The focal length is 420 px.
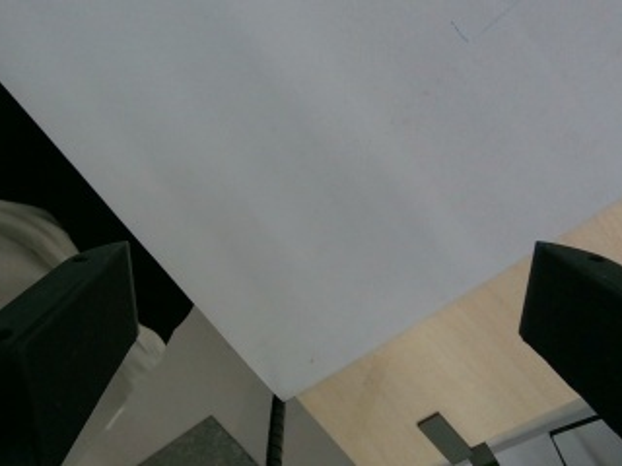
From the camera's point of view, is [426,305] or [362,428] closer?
[426,305]

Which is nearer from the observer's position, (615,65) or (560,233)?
(615,65)

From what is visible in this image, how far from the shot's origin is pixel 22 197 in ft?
1.714

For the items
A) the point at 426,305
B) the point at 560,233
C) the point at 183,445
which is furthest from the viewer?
the point at 183,445

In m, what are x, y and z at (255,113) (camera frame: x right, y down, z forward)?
(-0.041, -0.087, 0.306)

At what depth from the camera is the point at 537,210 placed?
0.293m

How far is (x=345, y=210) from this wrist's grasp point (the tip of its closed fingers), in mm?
205

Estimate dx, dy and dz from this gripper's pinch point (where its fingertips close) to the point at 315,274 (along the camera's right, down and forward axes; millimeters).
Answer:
(1, 26, 220)

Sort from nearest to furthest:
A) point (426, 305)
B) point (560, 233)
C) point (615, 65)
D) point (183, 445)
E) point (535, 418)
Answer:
point (615, 65) < point (560, 233) < point (426, 305) < point (535, 418) < point (183, 445)

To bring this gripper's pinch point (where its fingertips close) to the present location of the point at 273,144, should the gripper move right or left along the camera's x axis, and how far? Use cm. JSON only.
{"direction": "left", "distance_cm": 3.0}

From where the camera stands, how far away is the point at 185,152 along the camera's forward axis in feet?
1.059

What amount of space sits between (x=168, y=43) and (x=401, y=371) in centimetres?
32.2

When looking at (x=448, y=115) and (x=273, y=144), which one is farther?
(x=273, y=144)

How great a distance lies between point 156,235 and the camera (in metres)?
0.346

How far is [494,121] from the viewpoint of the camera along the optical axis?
11.11 inches

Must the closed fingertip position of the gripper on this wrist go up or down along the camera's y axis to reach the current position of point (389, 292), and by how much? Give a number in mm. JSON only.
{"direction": "down", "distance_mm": 39}

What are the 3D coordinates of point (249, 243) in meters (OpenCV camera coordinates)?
(-0.049, 0.008, 0.335)

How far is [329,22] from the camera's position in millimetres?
282

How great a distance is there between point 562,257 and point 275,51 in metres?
0.255

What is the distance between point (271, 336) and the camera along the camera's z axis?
1.163 ft

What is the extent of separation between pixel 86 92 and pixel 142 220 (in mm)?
110

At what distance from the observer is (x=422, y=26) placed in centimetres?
27.4

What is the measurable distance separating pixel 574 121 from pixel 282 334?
10.14 inches

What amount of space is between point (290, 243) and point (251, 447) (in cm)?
127.1

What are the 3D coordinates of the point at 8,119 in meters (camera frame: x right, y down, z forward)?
(-0.377, -0.142, 0.503)

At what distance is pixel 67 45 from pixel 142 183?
0.120 meters

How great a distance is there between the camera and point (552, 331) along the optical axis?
9.1 centimetres
